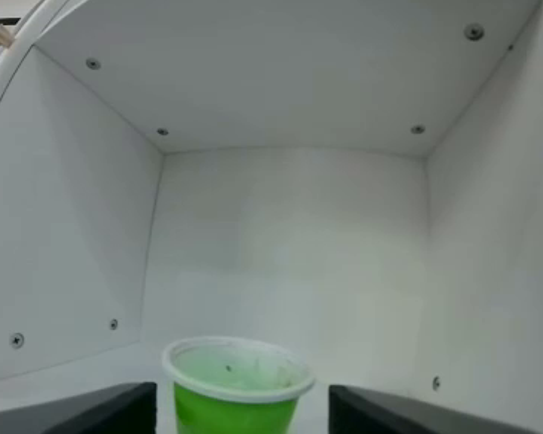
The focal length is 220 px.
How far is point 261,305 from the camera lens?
26.5 centimetres

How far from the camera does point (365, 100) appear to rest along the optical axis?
0.224m

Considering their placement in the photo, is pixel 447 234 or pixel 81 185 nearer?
pixel 81 185

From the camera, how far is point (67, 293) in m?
0.167

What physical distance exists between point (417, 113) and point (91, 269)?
397 mm

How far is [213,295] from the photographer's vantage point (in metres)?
0.275

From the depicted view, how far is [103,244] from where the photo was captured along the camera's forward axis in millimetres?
223

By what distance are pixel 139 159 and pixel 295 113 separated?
21.4 centimetres

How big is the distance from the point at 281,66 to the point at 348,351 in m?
0.314

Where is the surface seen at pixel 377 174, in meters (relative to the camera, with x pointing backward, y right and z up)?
(-0.295, 0.139, 0.059)

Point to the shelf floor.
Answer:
(63, 388)

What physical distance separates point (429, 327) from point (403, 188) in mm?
176

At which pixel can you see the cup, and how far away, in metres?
[234,425], 0.059 metres

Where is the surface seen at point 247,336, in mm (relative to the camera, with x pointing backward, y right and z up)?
(-256, -28, -151)

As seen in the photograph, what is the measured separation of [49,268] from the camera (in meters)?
0.151

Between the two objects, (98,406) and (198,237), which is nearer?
(98,406)

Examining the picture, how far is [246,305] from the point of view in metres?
0.267

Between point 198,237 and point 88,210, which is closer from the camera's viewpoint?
point 88,210

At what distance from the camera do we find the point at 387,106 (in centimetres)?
22.5
